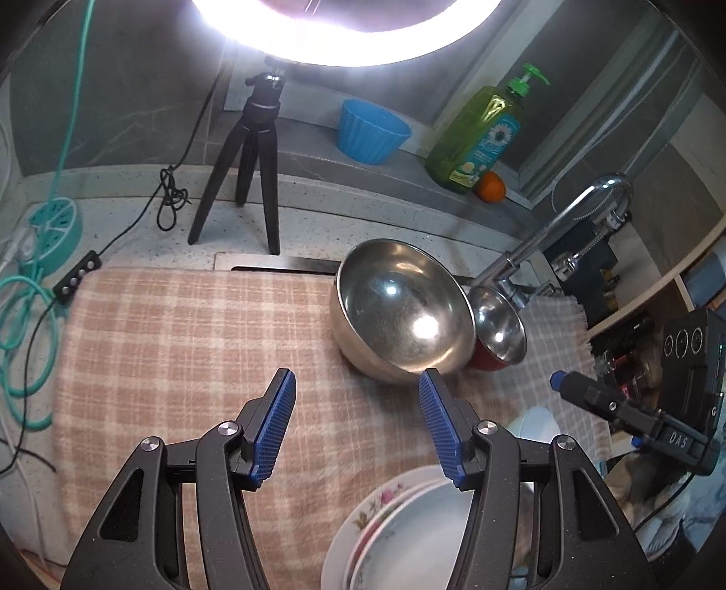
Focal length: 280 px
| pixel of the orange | <490, 187> |
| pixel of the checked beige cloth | <181, 344> |
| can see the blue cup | Yes |
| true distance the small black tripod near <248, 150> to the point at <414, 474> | 34.6 cm |
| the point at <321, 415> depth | 22.5 cm |
